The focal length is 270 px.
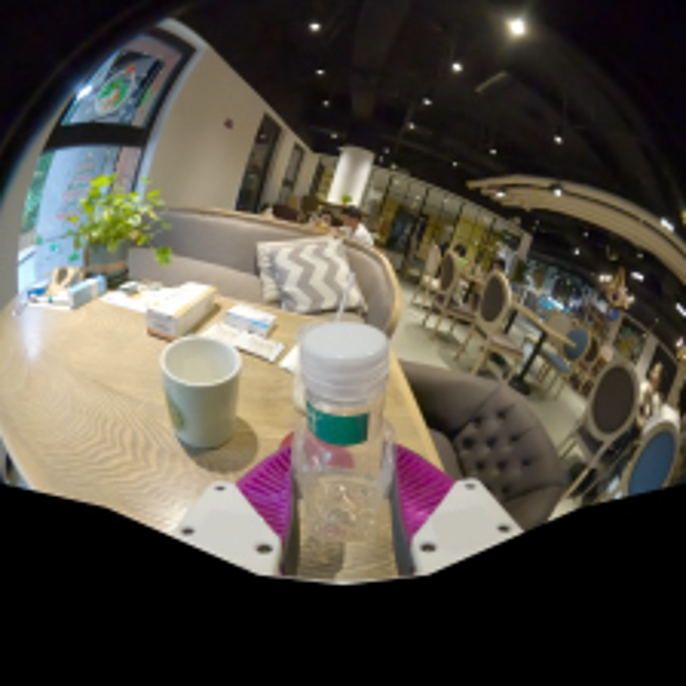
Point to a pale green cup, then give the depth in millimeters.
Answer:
(203, 387), 208 millimeters

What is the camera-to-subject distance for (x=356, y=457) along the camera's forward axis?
0.104m

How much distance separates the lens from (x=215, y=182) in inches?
90.17

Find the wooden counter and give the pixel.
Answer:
(93, 384)

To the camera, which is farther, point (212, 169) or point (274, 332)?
point (212, 169)

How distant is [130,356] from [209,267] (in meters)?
1.156

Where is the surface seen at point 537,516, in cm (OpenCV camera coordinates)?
(38.9, 34.9, 32.7)

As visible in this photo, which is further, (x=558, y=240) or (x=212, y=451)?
(x=558, y=240)

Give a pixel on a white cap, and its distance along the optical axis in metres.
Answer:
(344,359), 0.088 metres

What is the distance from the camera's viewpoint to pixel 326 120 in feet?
12.237

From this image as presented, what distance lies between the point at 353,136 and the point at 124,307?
5.321 meters

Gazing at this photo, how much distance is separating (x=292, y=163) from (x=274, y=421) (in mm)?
5981

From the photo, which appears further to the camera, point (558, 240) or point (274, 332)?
point (558, 240)

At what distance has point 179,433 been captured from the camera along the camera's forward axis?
23.6 cm

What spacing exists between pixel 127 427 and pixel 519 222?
710.9 centimetres

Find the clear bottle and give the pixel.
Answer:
(341, 460)

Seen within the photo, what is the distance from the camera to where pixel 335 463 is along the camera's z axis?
103 millimetres

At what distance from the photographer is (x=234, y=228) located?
134.2 cm

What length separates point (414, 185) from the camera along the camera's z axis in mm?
5349

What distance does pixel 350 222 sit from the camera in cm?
268.5

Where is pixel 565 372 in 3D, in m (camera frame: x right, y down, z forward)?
(2.426, 0.329, 2.145)
